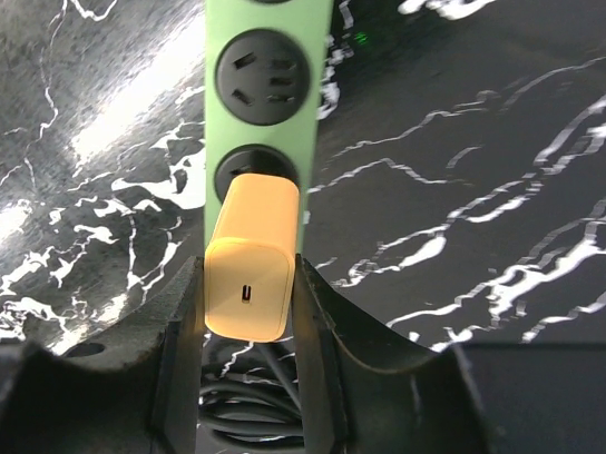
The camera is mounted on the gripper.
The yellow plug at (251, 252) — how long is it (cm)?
About 5.8 cm

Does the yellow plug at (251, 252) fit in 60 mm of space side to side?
Yes

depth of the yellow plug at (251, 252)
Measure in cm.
About 12.6 cm

